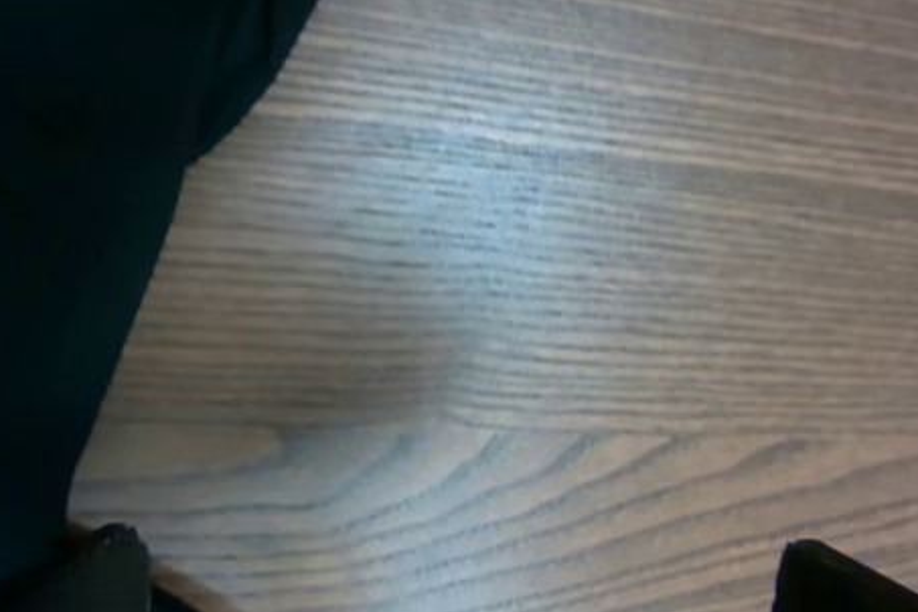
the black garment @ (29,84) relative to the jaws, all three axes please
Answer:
left: 10.3 cm / up: 5.7 cm / forward: 9.2 cm
